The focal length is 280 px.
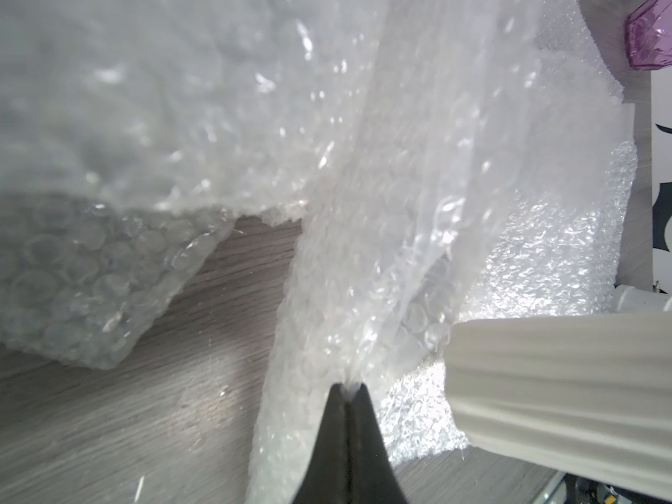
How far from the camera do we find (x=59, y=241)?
9.2 cm

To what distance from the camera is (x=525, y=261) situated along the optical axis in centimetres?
20.4

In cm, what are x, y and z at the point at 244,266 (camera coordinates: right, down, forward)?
(-4.2, 0.6, 13.1)

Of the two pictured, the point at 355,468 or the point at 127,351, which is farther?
the point at 127,351

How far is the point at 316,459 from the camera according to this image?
0.229ft

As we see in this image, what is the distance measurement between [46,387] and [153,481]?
0.054 m

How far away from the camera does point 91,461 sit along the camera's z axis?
4.28 inches

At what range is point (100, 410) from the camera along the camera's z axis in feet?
0.357

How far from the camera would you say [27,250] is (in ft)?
0.289

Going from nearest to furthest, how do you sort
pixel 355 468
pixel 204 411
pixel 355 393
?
pixel 355 468 < pixel 355 393 < pixel 204 411

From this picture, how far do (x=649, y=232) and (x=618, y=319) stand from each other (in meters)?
0.545

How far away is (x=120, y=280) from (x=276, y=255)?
0.060 metres

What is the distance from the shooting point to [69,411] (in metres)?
0.105

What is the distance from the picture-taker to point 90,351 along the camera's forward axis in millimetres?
101

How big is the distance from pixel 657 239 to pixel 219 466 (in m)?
0.740

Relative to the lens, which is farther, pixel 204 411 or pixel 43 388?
pixel 204 411

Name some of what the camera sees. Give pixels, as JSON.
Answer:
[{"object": "vase", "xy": [586, 388]}, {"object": "bubble wrap", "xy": [373, 244]}]

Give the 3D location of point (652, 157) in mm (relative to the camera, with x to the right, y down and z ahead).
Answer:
(559, -156, 475)
